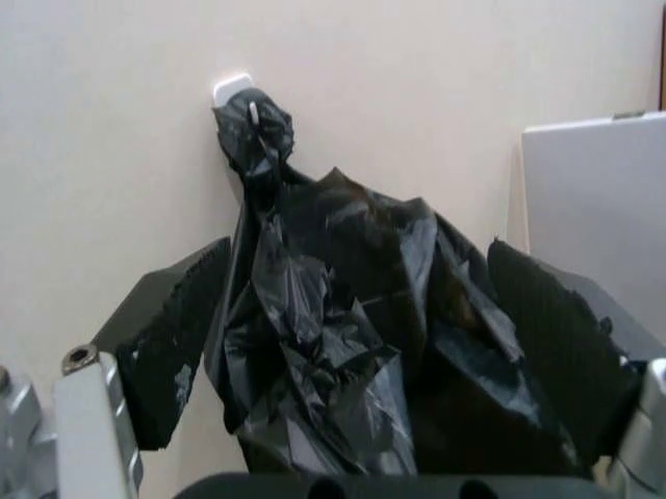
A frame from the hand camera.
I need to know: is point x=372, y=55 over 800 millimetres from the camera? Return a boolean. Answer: false
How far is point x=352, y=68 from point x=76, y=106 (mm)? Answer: Looks like 337 millimetres.
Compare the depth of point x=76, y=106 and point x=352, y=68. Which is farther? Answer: point x=352, y=68
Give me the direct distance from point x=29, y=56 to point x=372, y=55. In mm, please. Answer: My estimate is 402 millimetres.
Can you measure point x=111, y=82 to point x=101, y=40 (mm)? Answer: They're about 29 millimetres apart.
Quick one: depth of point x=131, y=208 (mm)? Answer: Depth: 340 millimetres.
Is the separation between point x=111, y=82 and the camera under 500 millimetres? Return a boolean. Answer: true
